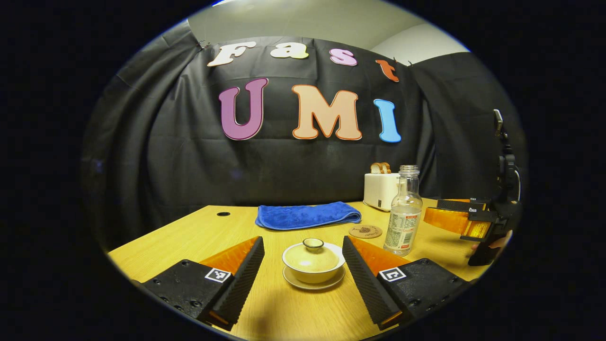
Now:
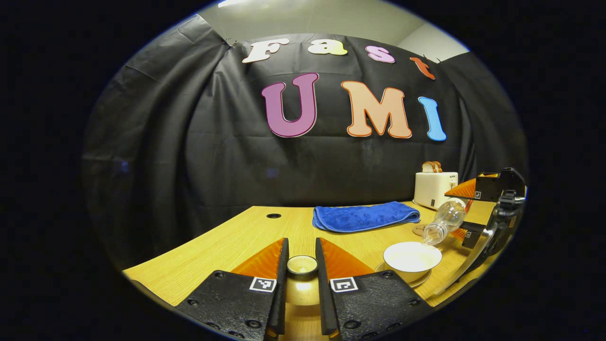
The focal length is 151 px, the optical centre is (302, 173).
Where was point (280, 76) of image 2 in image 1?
[238, 80]
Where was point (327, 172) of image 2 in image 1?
[274, 173]
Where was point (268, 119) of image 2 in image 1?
[222, 122]
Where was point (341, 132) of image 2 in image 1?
[288, 135]
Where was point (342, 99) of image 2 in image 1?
[292, 102]
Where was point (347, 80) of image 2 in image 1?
[299, 84]
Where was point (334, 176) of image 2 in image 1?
[281, 177]
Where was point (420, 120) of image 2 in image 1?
[373, 122]
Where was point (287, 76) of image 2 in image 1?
[244, 81]
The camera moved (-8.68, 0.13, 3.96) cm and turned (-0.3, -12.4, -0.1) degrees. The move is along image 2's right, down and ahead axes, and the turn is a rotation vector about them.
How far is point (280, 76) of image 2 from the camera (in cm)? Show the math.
Same point in image 1: (238, 80)
Lens distortion: too large to triangulate
Depth ≈ 62.6 cm
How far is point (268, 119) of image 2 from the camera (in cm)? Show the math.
Same point in image 1: (222, 122)
Lens distortion: too large to triangulate
Depth ≈ 65.7 cm
